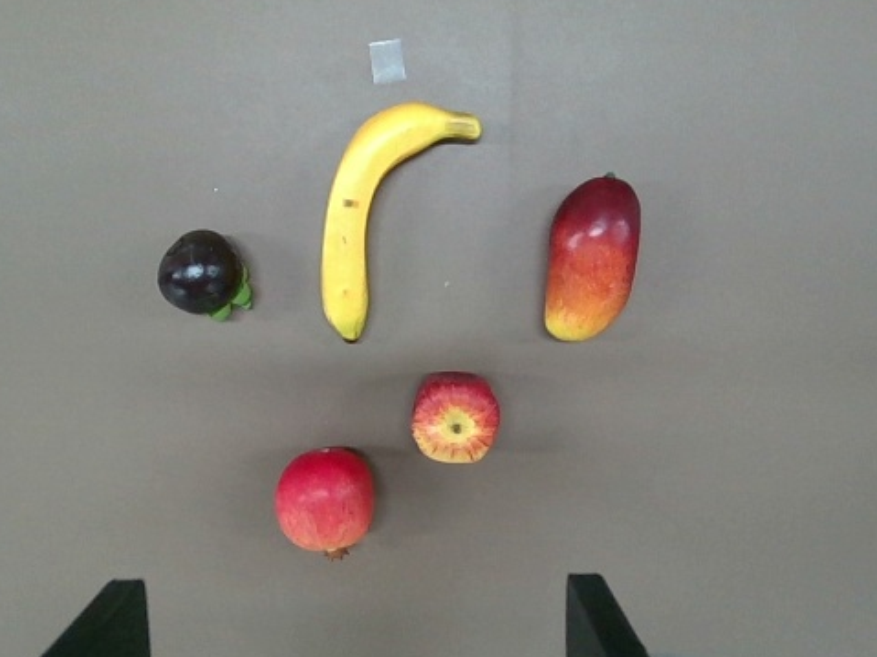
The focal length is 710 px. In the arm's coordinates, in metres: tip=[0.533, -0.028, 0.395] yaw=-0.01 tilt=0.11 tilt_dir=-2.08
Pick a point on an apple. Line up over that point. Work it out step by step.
Apple: at (456, 407)
Where the gripper would land: (421, 307)
Error right in the image ≈ 0.027 m
Error up in the image ≈ -0.064 m
Image right, in the arm's axes = (cos(yaw), sin(yaw)) = (cos(-0.01), sin(-0.01)) = (1.000, -0.010)
Image up, in the arm's axes = (-sin(yaw), cos(yaw)) = (0.010, 1.000)
Move = error right · image right + error up · image up = 0.027 · (1.000, -0.010) + (-0.064) · (0.010, 1.000) = (0.026, -0.064) m
New position = tip + move = (0.533, -0.028) + (0.026, -0.064) = (0.559, -0.092) m
Length of the move = √(0.026² + (-0.064)²) = 0.069 m
Lined up already (within 0.02 m)? 0.069 ≥ 0.02, so no
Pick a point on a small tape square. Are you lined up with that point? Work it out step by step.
Small tape square: at (387, 55)
Where the gripper would land: (421, 307)
Error right in the image ≈ -0.023 m
Error up in the image ≈ 0.190 m
Image right, in the arm's axes = (cos(yaw), sin(yaw)) = (cos(-0.01), sin(-0.01)) = (1.000, -0.010)
Image up, in the arm's axes = (-sin(yaw), cos(yaw)) = (0.010, 1.000)
Move = error right · image right + error up · image up = -0.023 · (1.000, -0.010) + 0.190 · (0.010, 1.000) = (-0.021, 0.190) m
New position = tip + move = (0.533, -0.028) + (-0.021, 0.190) = (0.512, 0.162) m
Length of the move = √((-0.021)² + 0.190²) = 0.191 m
Lined up (within 0.02 m)? 0.191 ≥ 0.02, so no
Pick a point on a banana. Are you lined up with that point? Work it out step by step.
Banana: at (403, 129)
Where the gripper would land: (421, 307)
Error right in the image ≈ -0.010 m
Error up in the image ≈ 0.134 m
Image right, in the arm's axes = (cos(yaw), sin(yaw)) = (cos(-0.01), sin(-0.01)) = (1.000, -0.010)
Image up, in the arm's axes = (-sin(yaw), cos(yaw)) = (0.010, 1.000)
Move = error right · image right + error up · image up = -0.010 · (1.000, -0.010) + 0.134 · (0.010, 1.000) = (-0.009, 0.134) m
New position = tip + move = (0.533, -0.028) + (-0.009, 0.134) = (0.524, 0.106) m
Length of the move = √((-0.009)² + 0.134²) = 0.134 m
Lined up (within 0.02 m)? 0.134 ≥ 0.02, so no
